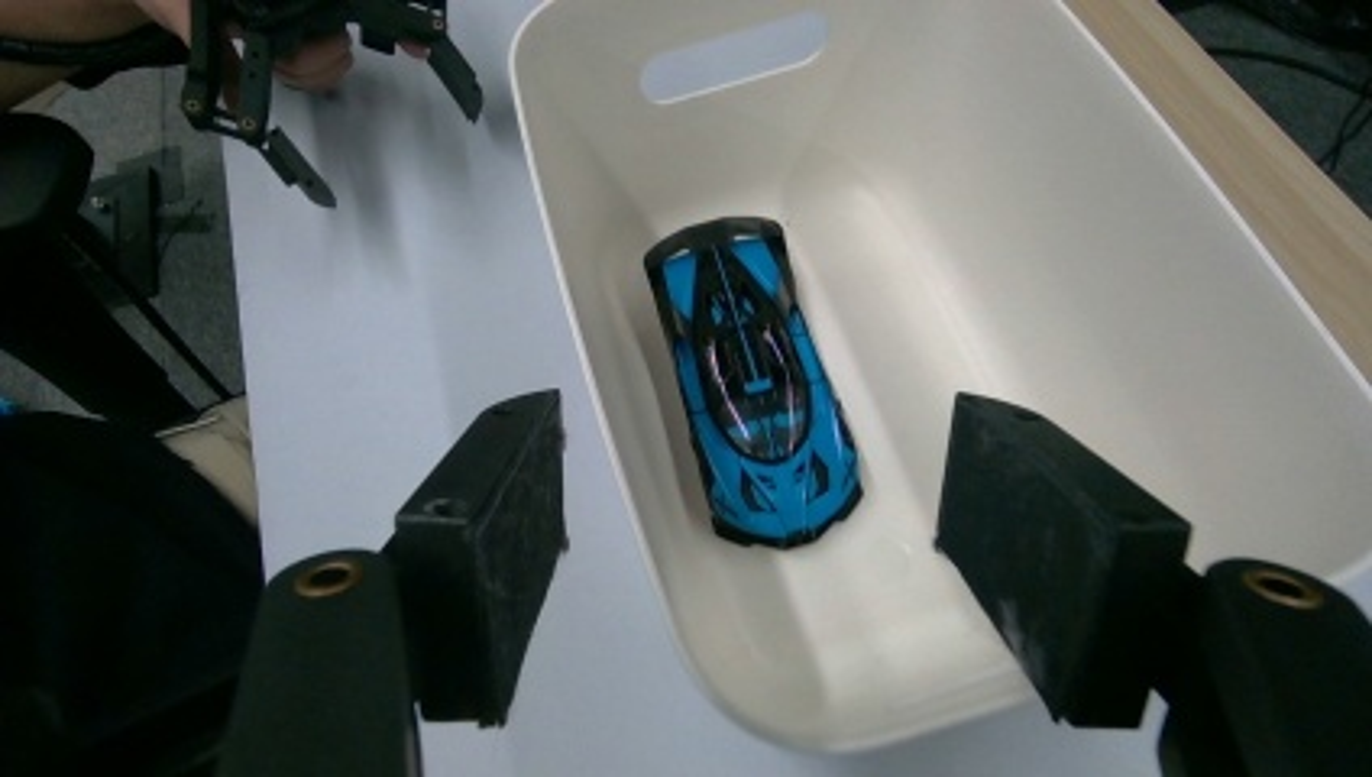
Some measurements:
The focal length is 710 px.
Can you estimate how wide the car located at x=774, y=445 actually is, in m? 0.064 meters
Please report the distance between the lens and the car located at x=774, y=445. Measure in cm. 30.4 centimeters
